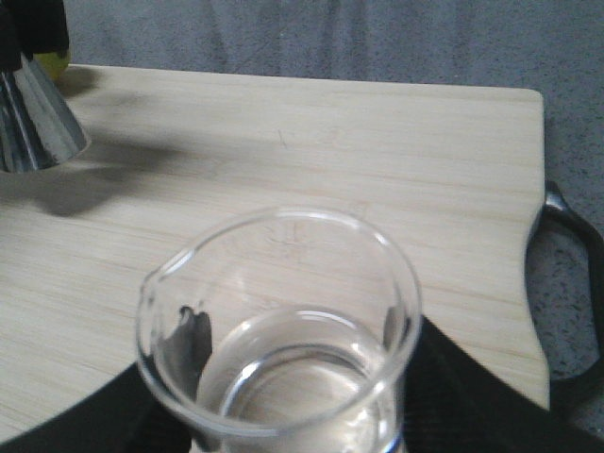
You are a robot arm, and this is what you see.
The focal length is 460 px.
The surface at x=41, y=86 or the surface at x=157, y=24: which one is farther away from the camera?
That would be the surface at x=157, y=24.
What's the z-distance of the surface at x=461, y=418 from the camera in inches?
About 3.0 inches.
What's the z-distance of the surface at x=230, y=327 from the camera in inches?
It's 5.9 inches away.
Tell me which of the surface at x=191, y=242 and the surface at x=396, y=78 sits nearer to the lens.
Going with the surface at x=191, y=242.
What's the camera's distance to the surface at x=517, y=240 in inches?
6.7 inches or so.
Estimate the true distance between the surface at x=396, y=78 and the surface at x=191, y=242. Answer in inches.
About 8.5 inches.
